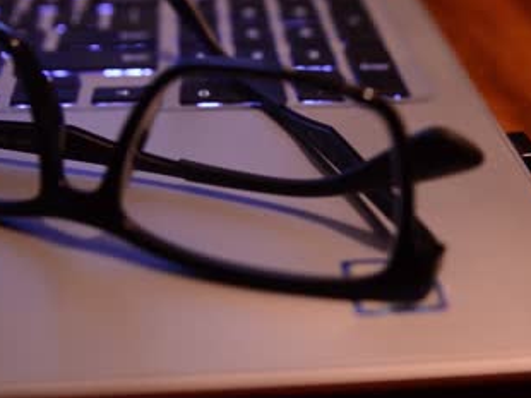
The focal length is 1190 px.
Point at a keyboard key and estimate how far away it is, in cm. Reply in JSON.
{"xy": [98, 60], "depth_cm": 45.4}
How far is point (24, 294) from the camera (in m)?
0.346
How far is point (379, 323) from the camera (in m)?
0.340
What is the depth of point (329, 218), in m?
0.373
